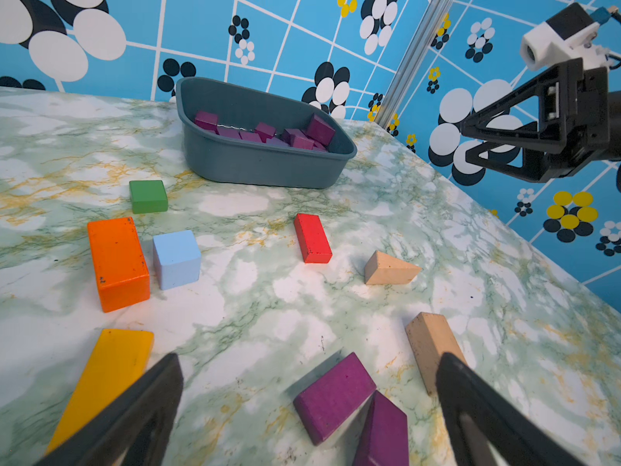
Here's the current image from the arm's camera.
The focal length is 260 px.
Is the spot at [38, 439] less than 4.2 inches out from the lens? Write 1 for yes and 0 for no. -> 0
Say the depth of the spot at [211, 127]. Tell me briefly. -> The depth of the spot at [211, 127] is 14.0 inches.
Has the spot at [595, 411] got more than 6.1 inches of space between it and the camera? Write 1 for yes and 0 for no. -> 1
